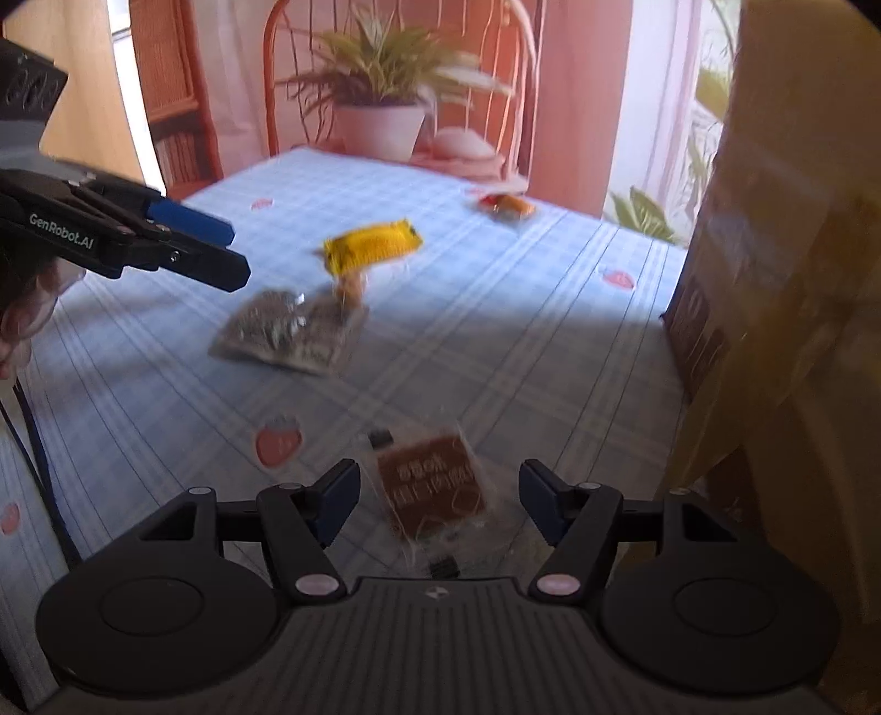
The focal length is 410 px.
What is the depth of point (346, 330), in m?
0.232
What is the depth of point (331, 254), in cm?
28.4
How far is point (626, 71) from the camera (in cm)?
35.2
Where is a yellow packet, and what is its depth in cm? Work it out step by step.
Location: (365, 247)
Edge pixels: (324, 259), (416, 232)
Size in pixels = sqrt((416 - 324)^2 + (259 - 232)^2) = 96 px
Actual size ≈ 7.0 cm
Distance from the camera = focal length * actual size / size in pixels = 410 * 7.0 / 96 = 29.9 cm
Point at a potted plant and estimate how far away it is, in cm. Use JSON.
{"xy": [384, 75], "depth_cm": 44.0}
